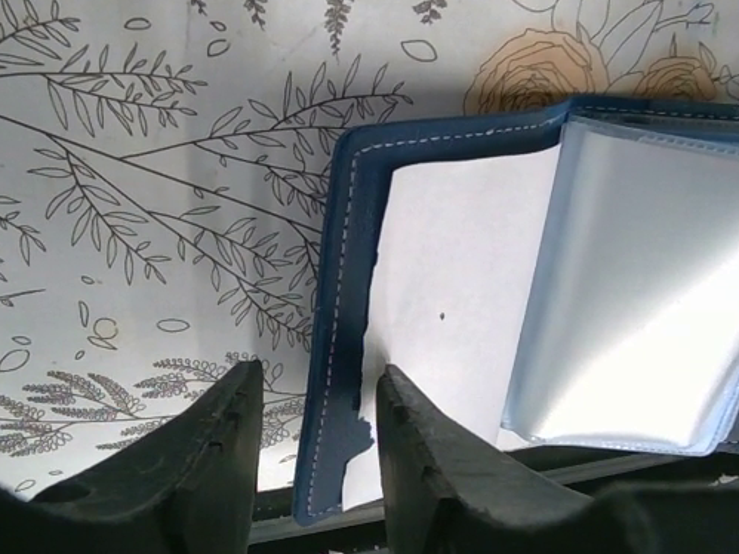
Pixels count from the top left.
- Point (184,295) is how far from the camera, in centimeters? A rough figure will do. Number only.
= 16
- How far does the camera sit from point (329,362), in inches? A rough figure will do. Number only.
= 6
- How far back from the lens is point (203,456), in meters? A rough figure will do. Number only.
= 0.09
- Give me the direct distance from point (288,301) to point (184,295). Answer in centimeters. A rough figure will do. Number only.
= 3
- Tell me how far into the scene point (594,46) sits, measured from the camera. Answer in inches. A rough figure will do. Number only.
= 6
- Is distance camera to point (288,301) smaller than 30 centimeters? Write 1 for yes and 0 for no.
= 1
